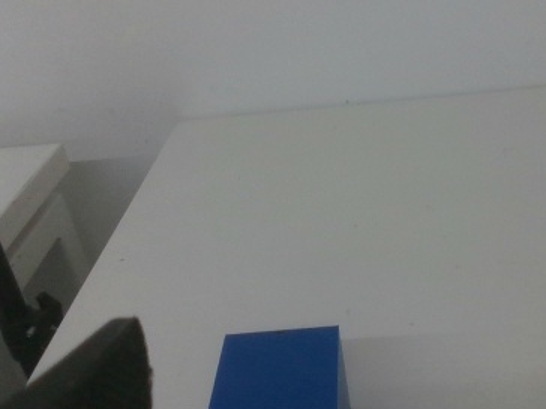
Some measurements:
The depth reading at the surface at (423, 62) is 0.595 m.
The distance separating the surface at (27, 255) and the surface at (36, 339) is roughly 0.099 m.
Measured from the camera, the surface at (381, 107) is 0.623 m away.
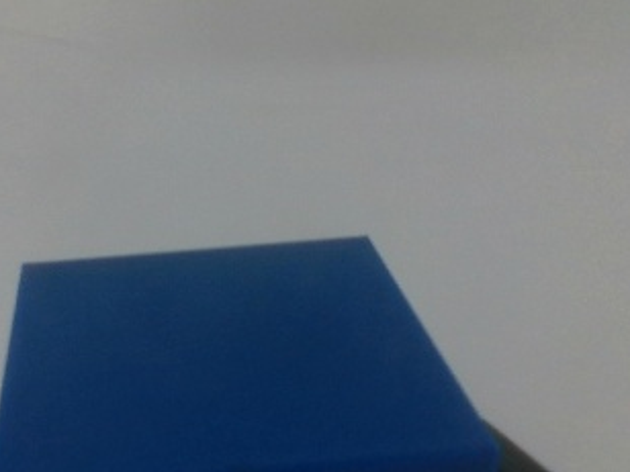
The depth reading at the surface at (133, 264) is 0.136 m.
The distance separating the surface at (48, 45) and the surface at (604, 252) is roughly 0.134 m.
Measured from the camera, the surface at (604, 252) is 0.225 m away.
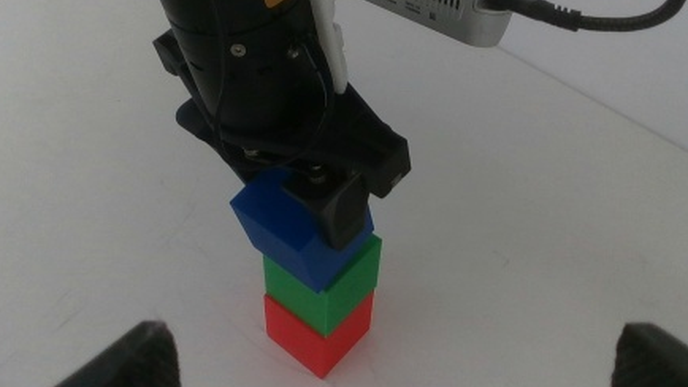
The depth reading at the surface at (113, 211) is 0.546 m.
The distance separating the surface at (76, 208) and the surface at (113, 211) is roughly 0.027 m.
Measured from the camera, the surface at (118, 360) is 0.099 m away.
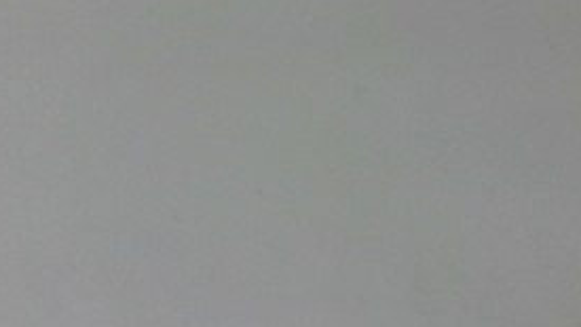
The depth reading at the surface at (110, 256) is 0.545 m.
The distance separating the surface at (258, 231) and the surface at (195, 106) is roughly 0.099 m.
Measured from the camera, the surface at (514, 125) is 0.596 m away.
